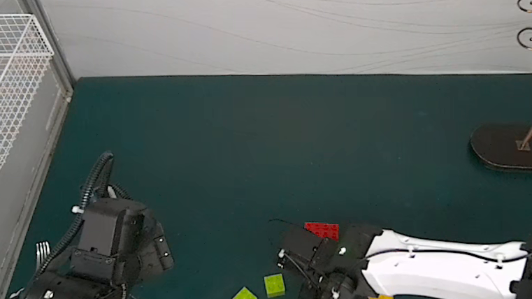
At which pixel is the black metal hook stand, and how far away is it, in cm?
(505, 145), 110.0 cm
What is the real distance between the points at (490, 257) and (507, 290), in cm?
4.1
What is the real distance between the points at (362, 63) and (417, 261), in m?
0.738
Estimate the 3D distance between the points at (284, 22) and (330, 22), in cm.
10.4
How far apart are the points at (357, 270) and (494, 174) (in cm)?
60.2
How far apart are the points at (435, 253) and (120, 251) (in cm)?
34.8
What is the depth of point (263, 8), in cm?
112.3
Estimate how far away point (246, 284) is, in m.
0.895
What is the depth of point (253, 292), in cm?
88.7
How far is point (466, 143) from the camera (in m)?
1.122
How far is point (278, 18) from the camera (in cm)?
114.2
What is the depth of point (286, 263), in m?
0.698
